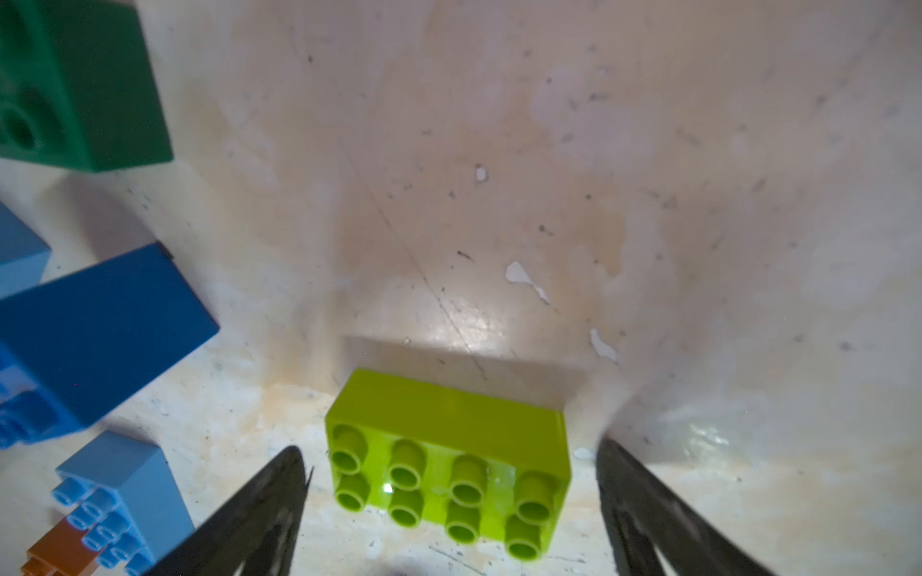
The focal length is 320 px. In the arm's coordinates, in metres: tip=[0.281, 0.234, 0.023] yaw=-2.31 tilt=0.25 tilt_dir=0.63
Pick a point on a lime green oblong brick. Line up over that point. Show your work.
Lime green oblong brick: at (448, 459)
Going straight down, the gripper lands at: (452, 463)
Gap right in the image ≈ 0.001 m
Gap up in the image ≈ 0.012 m
Image right, in the arm's axes = (cos(yaw), sin(yaw)) = (cos(-2.31), sin(-2.31)) = (-0.674, -0.739)
Image up, in the arm's axes = (-sin(yaw), cos(yaw)) = (0.739, -0.674)
Move = gap right × image right + gap up × image up = 0.001 × (-0.674, -0.739) + 0.012 × (0.739, -0.674) = (0.008, -0.009) m
Target = tip + move = (0.281, 0.234) + (0.008, -0.009) = (0.289, 0.225) m
Distance to move = √(0.008² + (-0.009)²) = 0.012 m
Lined up to begin with (within 0.02 m)? 0.012 < 0.02, so yes
